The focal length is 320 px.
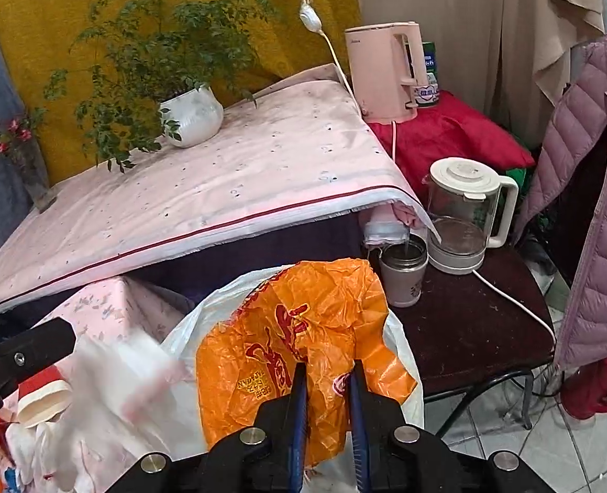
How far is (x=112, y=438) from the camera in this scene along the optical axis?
230mm

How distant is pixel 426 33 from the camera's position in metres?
0.74

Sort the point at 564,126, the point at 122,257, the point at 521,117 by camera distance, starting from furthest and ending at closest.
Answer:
the point at 521,117 → the point at 564,126 → the point at 122,257

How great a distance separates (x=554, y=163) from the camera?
20.43 inches

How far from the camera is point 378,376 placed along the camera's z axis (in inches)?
4.28

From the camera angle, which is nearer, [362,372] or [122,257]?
[362,372]

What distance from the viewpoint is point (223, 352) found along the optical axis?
161 mm

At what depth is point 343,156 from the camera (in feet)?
1.52

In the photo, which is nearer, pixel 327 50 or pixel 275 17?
pixel 275 17

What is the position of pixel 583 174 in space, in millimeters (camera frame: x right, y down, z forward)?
(521, -164, 436)

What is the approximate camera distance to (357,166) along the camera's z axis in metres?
0.41

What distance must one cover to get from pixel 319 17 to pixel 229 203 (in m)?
0.63

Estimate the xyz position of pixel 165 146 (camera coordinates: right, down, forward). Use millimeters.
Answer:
(-394, -293, 840)

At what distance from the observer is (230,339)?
0.16 m

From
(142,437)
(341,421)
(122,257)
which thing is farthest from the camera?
(122,257)

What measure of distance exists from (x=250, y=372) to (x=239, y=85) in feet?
3.05

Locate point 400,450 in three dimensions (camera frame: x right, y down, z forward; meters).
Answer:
(0.023, 0.048, 0.064)

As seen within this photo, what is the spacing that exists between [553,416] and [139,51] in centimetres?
147.0

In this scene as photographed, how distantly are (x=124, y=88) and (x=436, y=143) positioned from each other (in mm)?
756

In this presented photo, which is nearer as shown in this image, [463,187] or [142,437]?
[142,437]

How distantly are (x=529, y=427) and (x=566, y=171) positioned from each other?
70.9 cm

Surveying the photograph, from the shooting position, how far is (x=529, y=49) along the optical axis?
0.58 metres

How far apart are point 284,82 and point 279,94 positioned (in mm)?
50
